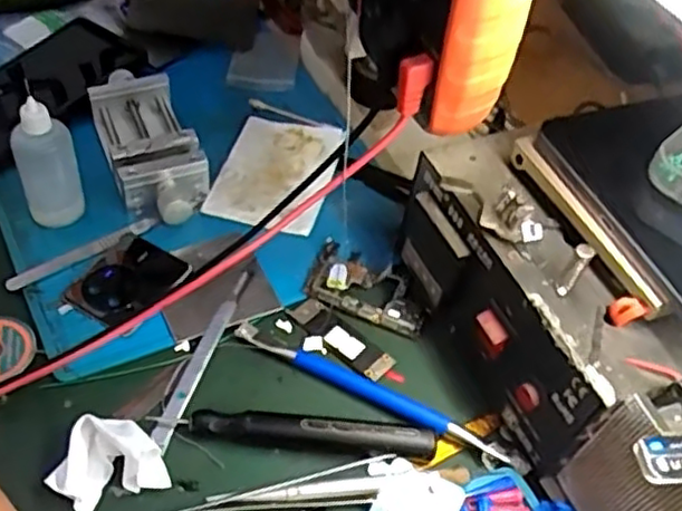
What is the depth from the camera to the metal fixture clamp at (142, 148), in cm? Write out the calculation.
Edges: (121, 69), (182, 223)
Real span across the line of sight ≈ 11.0 cm
Span in pixels = sqrt((182 - 121)^2 + (223 - 69)^2) = 166 px
Focal length ≈ 730 px
Distance = focal length * real span / span in pixels = 730 * 11.0 / 166 = 48.4 cm
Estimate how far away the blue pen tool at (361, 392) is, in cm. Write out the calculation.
Edges: (238, 328), (514, 464)
Real span across the line of sight ≈ 16.6 cm
Span in pixels = sqrt((514 - 238)^2 + (464 - 328)^2) = 308 px
Distance = focal length * real span / span in pixels = 730 * 16.6 / 308 = 39.3 cm
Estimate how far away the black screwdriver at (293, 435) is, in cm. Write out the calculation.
Edges: (181, 421), (436, 444)
Real span across the line of sight ≈ 13.1 cm
Span in pixels = sqrt((436 - 181)^2 + (444 - 421)^2) = 256 px
Distance = focal length * real span / span in pixels = 730 * 13.1 / 256 = 37.4 cm
